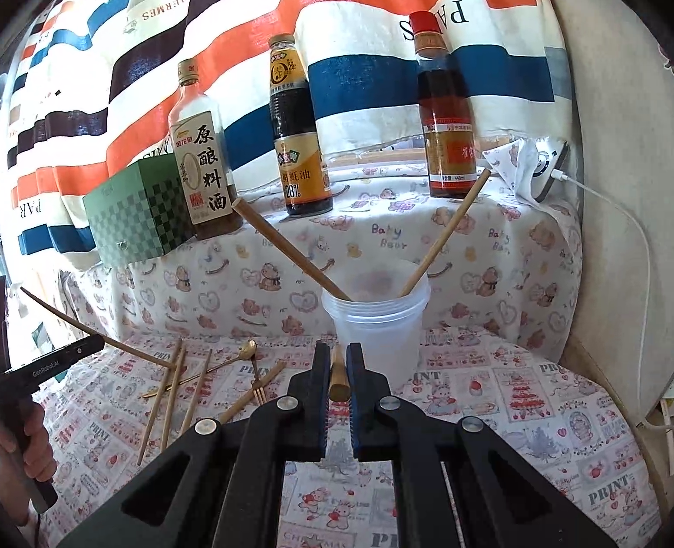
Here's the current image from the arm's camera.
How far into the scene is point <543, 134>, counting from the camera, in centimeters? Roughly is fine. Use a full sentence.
The estimated depth of point <543, 134> from the camera is 23 cm.

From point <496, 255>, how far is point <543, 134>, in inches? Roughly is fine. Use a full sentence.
Going straight from point <496, 255> to point <543, 134> covers 7 in.

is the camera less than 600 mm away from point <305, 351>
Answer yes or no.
yes

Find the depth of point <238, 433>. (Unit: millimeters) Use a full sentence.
The estimated depth of point <238, 433> from the camera is 65 mm.

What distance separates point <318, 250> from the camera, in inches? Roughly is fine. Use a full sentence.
Measured from the camera, point <318, 250> is 12 in away.

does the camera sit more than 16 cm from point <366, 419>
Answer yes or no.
no

